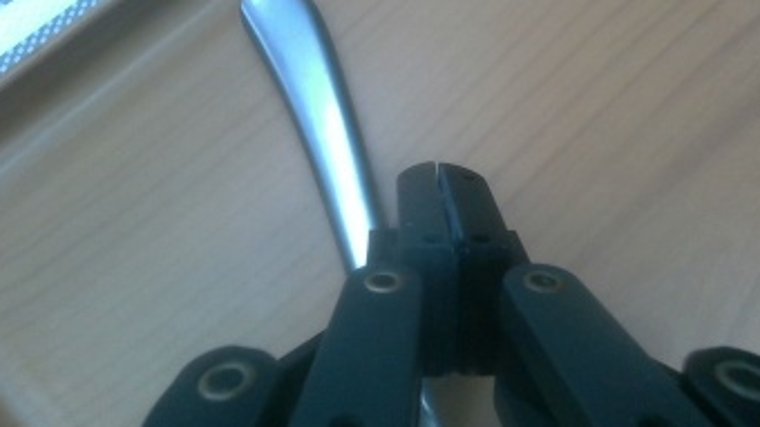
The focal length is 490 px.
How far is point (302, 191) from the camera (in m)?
0.115
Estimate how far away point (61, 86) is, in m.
0.113
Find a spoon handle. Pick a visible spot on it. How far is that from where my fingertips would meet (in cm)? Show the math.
Where the fingertips would meet: at (430, 206), depth ≈ 11.4 cm
Spoon handle: at (311, 119), depth ≈ 11.6 cm
Ahead = object depth − fingertip depth = 11.6 − 11.4 = 0.2 cm
Right of the fingertips ≈ -2.8 cm
Down from the fingertips ≈ -2.1 cm
Total distance = √(ahead² + right² + down²) = √(0.2² + (-2.8)² + (-2.1)²) = 3.5 cm
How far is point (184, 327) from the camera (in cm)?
10.6
